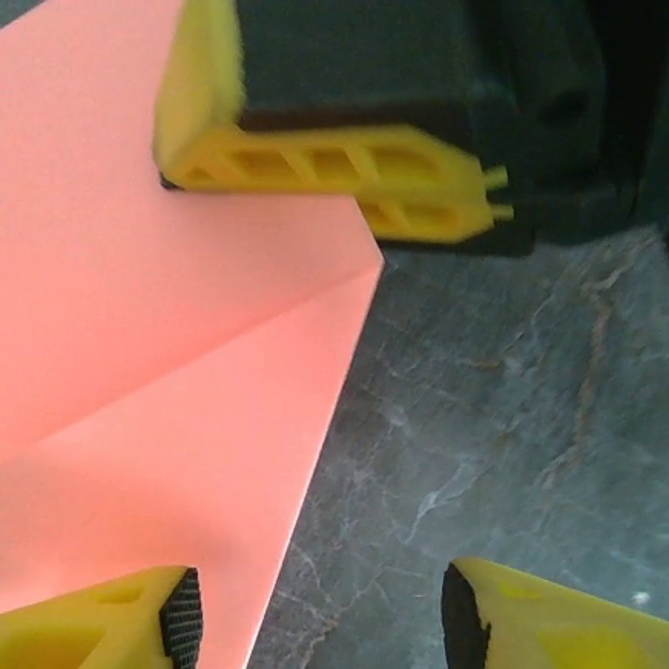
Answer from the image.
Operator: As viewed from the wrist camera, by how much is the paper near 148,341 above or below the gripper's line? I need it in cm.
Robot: up: 2.7
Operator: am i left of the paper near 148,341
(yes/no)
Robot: No.
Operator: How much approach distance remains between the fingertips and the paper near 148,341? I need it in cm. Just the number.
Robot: 3.6
